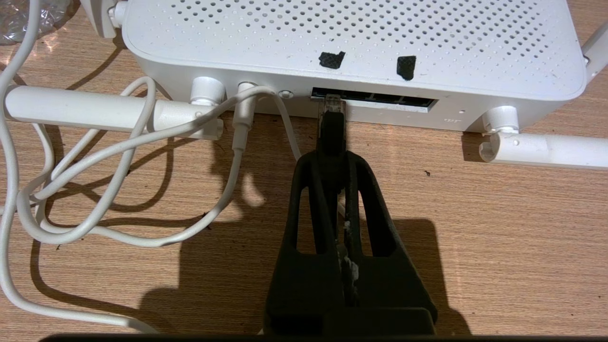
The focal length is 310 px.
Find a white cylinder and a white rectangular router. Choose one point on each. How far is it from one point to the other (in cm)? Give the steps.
White cylinder: at (539, 150), depth: about 12.8 cm
White rectangular router: at (495, 48), depth: about 13.1 cm
Offset in the image plane: about 4.7 cm
Depth offset = 13.1 - 12.8 = 0.3 cm
Total distance = sqrt(offset in the image plane^2 + depth offset^2) = sqrt(4.7^2 + 0.3^2) = 4.7 cm
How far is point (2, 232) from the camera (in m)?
0.11
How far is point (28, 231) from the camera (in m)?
0.09
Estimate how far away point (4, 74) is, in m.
0.12
